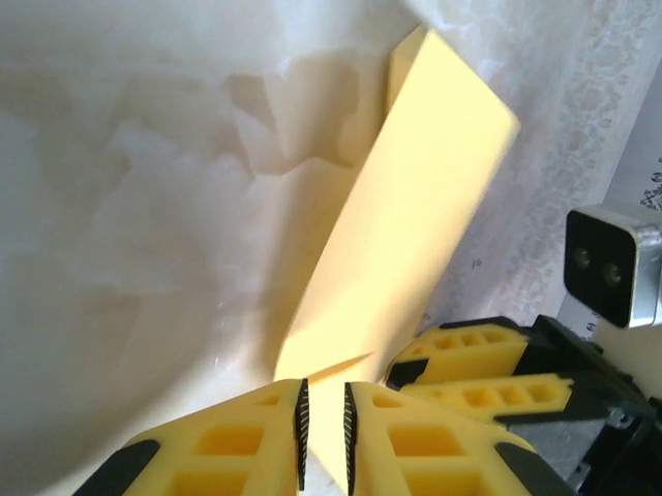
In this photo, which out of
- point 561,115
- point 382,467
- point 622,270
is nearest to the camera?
point 382,467

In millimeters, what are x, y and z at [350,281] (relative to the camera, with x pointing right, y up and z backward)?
(8, -10, -132)

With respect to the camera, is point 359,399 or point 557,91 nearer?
point 359,399

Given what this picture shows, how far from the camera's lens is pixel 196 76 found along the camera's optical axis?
0.231 ft

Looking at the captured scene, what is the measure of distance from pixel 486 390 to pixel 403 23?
0.414 ft

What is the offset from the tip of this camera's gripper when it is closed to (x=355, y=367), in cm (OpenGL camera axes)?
(1.1, -0.9, -5.9)

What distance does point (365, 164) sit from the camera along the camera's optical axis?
11.6 centimetres

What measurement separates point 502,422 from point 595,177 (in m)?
0.392

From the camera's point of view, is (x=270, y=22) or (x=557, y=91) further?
(x=557, y=91)

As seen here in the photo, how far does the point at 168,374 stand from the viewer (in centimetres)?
8.9

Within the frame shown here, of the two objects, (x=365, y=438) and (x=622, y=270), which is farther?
(x=622, y=270)

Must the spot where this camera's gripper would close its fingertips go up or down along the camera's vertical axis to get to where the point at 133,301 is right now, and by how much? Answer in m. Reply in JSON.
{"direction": "up", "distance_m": 0.025}

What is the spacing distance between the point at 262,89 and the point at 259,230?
0.101 ft

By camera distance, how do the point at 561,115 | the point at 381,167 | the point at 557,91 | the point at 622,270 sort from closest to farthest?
the point at 381,167 → the point at 622,270 → the point at 557,91 → the point at 561,115

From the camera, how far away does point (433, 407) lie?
0.076 metres

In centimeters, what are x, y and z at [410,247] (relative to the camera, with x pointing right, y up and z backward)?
(3.2, 0.2, -15.2)

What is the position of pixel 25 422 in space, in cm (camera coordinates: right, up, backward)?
(-5.1, -2.9, -6.9)

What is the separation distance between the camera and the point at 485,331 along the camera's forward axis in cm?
19.0

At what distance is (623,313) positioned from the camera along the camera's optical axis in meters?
0.155

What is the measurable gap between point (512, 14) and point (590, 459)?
0.170 m

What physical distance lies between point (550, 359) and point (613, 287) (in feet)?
0.138

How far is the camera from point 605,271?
0.162 m

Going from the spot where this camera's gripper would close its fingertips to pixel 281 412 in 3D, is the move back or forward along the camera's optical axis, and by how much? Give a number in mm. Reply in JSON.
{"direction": "back", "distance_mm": 20}

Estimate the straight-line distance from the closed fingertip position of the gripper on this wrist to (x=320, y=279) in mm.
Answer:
37

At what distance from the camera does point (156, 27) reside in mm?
63

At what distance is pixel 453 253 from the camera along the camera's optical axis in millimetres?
192
